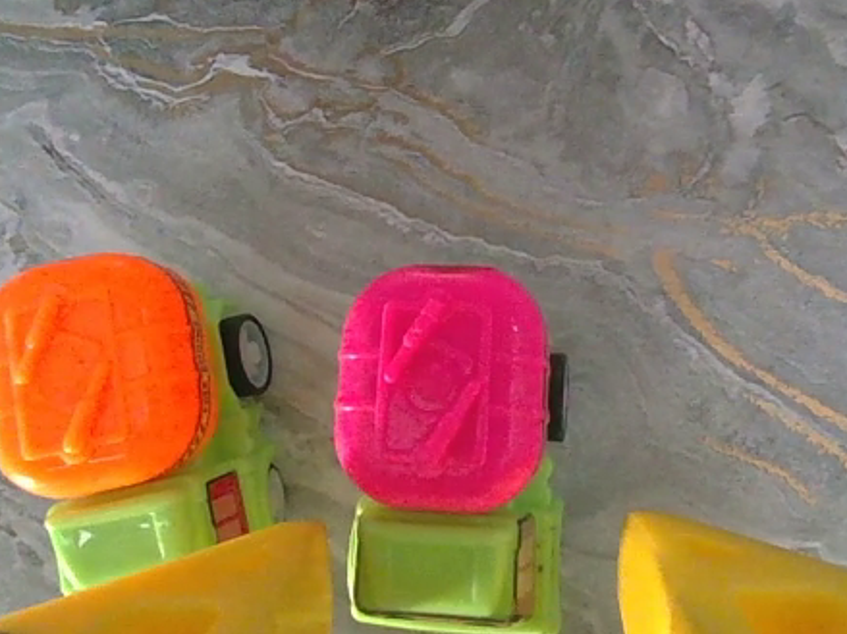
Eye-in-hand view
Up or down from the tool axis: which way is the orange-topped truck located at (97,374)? up
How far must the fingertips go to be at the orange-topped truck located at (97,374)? about 5.1 cm
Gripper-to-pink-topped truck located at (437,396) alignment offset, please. 0.5 cm left and 2.2 cm up
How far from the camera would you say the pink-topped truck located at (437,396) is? about 8.6 cm
